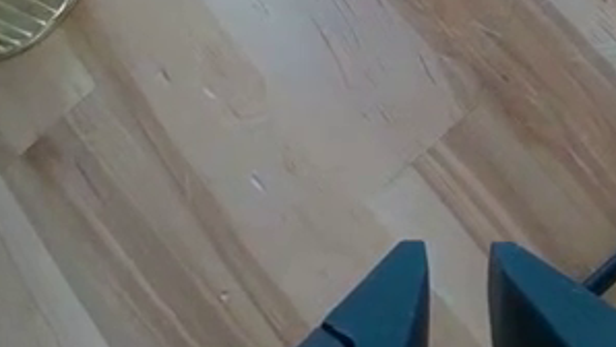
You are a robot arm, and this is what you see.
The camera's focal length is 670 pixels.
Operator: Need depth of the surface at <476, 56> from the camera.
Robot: approx. 18.9 cm
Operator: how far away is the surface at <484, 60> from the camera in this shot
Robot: approx. 18.8 cm
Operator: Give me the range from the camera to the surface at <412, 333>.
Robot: approx. 7.4 cm
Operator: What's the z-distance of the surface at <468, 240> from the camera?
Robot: approx. 18.3 cm
